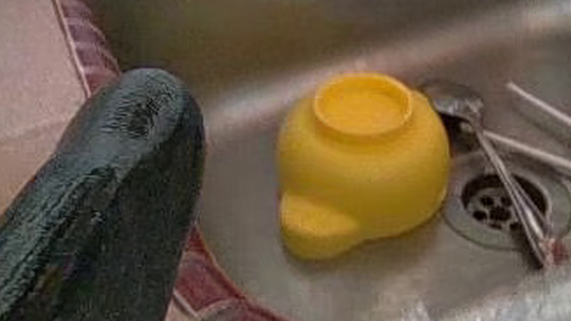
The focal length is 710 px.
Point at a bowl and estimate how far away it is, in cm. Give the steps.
Position in the image: (361, 142)
Edge pixels: (279, 169), (449, 160)
Span in pixels = sqrt((449 - 279)^2 + (169 - 160)^2) = 170 px
Physical span: about 9.9 cm
Distance = focal length * physical span / span in pixels = 710 * 9.9 / 170 = 41.3 cm
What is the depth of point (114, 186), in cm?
7.0
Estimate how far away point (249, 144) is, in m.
0.44
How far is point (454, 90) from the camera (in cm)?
49.3
